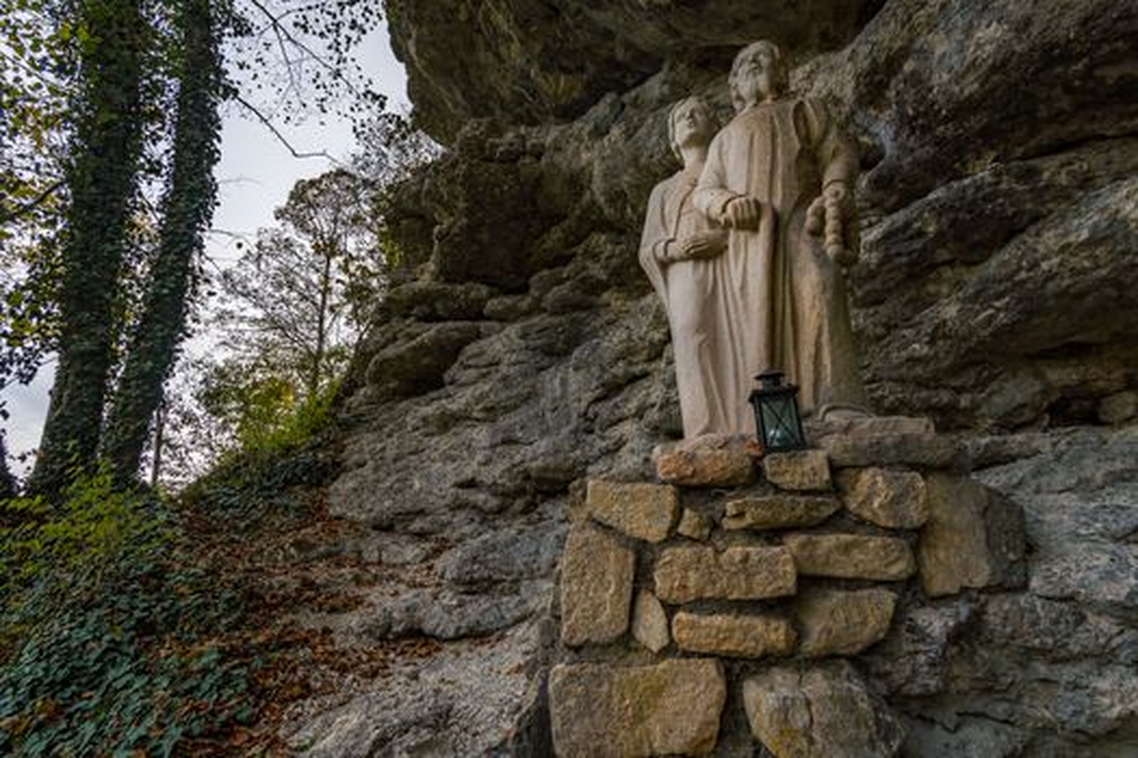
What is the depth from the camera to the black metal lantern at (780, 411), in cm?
204.7
